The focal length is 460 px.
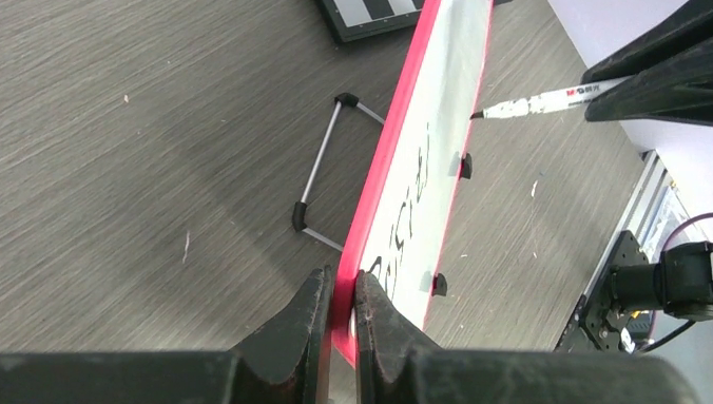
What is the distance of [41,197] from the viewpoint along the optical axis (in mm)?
304

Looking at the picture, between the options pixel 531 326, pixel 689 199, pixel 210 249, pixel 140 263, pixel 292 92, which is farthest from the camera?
pixel 689 199

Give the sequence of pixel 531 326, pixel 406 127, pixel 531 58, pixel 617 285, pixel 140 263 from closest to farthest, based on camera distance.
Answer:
1. pixel 406 127
2. pixel 140 263
3. pixel 531 326
4. pixel 617 285
5. pixel 531 58

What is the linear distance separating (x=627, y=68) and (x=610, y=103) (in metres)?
0.021

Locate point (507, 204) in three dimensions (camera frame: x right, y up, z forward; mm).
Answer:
(187, -3, 568)

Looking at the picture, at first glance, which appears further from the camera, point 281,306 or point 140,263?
point 281,306

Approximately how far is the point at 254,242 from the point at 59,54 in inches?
7.86

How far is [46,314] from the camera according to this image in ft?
0.947

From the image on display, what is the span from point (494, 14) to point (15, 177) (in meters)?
0.596

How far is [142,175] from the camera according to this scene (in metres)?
0.343

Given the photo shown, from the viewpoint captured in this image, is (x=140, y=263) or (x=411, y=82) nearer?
(x=411, y=82)

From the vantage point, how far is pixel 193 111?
0.377 meters

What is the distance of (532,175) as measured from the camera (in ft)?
1.996

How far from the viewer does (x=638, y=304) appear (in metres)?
0.605

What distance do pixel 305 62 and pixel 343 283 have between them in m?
0.358

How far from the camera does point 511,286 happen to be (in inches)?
21.15

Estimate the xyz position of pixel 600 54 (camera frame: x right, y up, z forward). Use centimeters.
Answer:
(39.4, 23.8, 75.0)

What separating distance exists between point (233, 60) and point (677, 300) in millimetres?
565

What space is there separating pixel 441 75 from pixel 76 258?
0.267 meters

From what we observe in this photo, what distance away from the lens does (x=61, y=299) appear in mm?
295

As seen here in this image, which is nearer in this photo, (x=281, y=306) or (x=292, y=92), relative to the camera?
(x=281, y=306)

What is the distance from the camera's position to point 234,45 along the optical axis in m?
0.413

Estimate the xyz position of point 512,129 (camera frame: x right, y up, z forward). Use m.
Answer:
(0.205, 0.095, 0.608)
